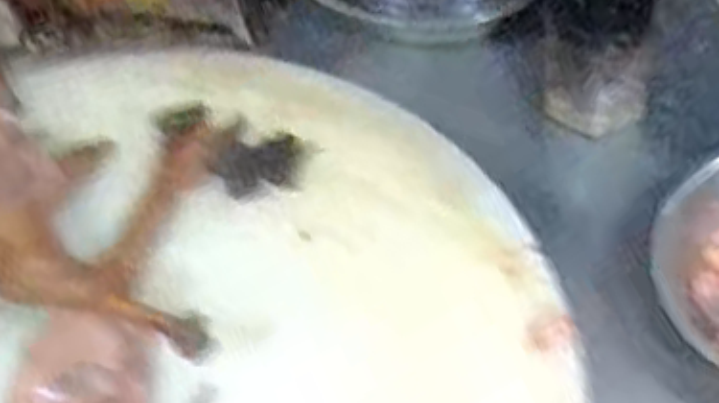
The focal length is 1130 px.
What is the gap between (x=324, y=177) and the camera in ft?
2.00

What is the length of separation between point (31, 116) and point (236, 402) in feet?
0.70

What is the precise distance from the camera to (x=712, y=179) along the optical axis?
26.14 inches

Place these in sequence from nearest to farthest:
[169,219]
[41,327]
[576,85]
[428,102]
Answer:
[41,327] < [169,219] < [576,85] < [428,102]

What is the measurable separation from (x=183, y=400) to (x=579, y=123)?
331 mm

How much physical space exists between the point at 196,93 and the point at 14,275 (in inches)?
5.72

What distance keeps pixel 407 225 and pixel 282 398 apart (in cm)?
11.3

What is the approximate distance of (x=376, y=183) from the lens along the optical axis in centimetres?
60.5

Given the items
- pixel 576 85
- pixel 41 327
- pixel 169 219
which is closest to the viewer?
pixel 41 327

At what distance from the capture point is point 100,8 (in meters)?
0.77

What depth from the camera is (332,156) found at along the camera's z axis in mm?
613

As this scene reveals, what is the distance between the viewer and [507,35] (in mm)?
742

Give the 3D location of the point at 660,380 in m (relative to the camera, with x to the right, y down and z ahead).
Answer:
(0.173, 0.103, 0.631)

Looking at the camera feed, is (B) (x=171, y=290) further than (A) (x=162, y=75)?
No

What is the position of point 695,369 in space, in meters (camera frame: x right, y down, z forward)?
(0.191, 0.095, 0.625)

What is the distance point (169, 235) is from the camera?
590 mm

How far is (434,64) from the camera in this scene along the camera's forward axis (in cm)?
78.7

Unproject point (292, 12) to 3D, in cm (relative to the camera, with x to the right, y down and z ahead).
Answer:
(-4.6, -13.1, 79.5)

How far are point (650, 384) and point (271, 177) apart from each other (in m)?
0.25

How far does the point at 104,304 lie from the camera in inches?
21.08

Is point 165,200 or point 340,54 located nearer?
point 165,200

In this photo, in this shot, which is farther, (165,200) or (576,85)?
(576,85)

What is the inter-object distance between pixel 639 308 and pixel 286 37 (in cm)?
32.1
